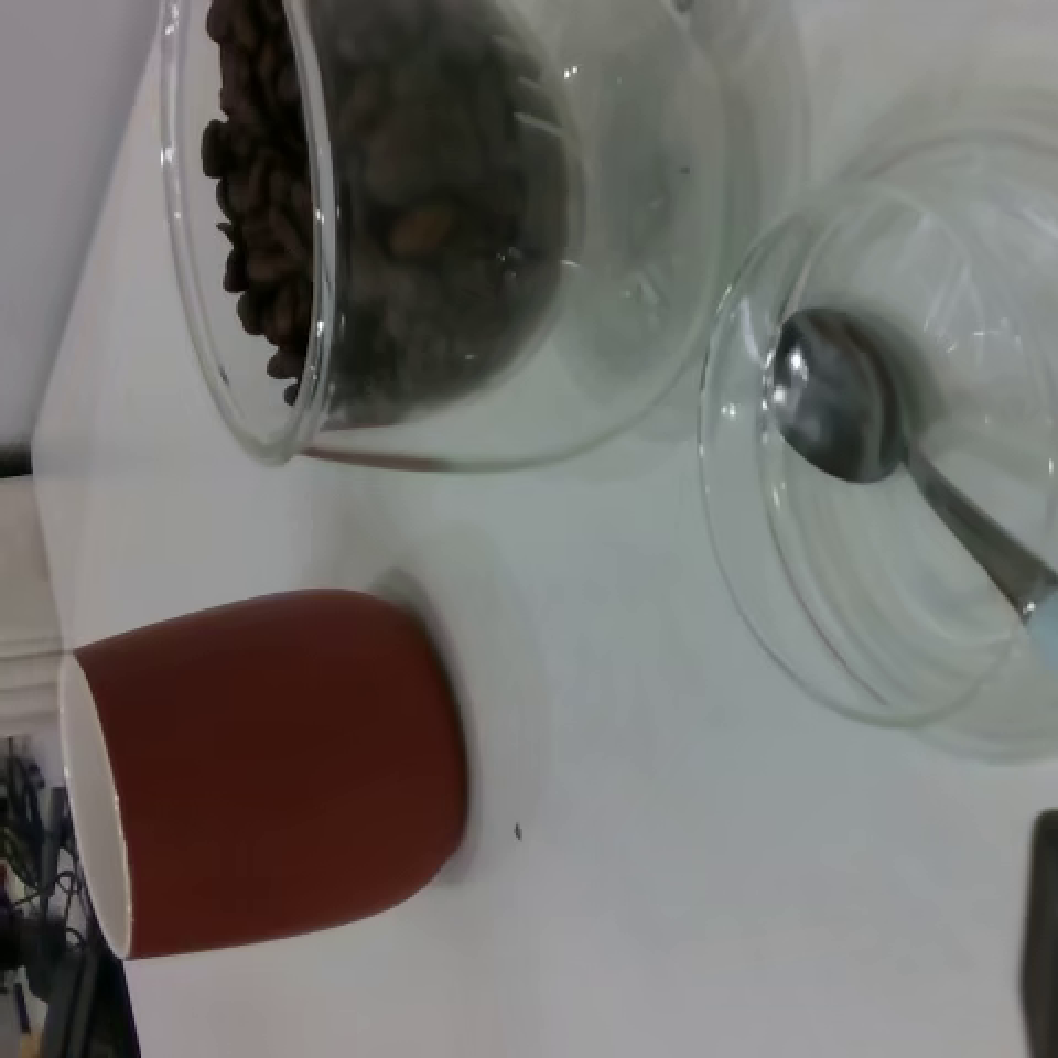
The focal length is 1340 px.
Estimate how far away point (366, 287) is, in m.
0.193
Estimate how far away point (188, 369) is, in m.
0.557
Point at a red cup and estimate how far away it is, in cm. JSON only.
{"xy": [267, 748], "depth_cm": 33.2}
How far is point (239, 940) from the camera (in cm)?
35.0
